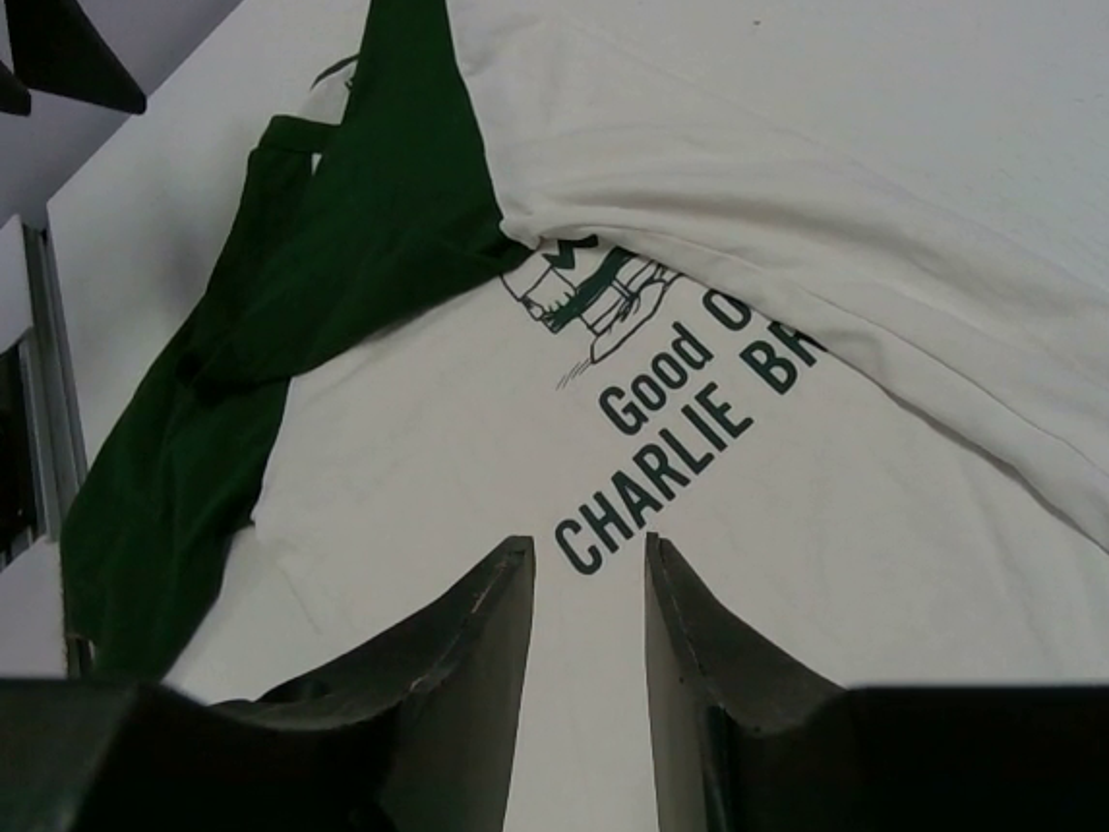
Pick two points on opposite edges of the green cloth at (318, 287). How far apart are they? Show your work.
Real size ≈ 42.7 cm
Edge pixels: (64, 601), (469, 102)
Apparent size = √((469 - 64)² + (601 - 102)²) = 643 px
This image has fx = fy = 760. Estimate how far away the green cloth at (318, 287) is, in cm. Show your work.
Distance from the camera = focal length × real size / apparent size = 760 × 42.7 / 643 = 50.5 cm
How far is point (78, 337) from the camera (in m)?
0.629
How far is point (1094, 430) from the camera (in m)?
0.265
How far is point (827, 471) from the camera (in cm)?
30.9
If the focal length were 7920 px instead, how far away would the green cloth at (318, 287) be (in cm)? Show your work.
Distance from the camera = focal length × real size / apparent size = 7920 × 42.7 / 643 = 525.9 cm
